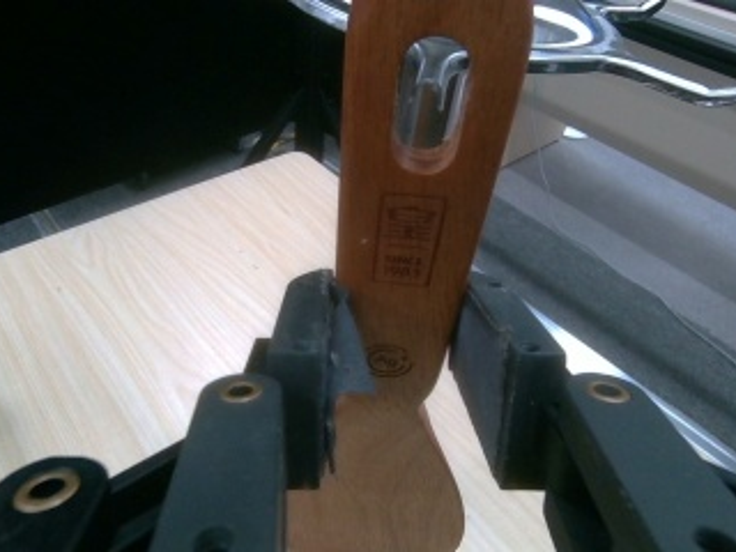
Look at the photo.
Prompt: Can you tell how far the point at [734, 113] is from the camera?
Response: 4.6 feet.

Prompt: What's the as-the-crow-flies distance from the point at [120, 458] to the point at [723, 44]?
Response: 3.8 feet.

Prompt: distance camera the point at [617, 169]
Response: 7.6 feet.

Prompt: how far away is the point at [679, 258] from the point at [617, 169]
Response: 1.9 feet.

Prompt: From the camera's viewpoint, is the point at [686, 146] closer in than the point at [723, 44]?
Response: No.

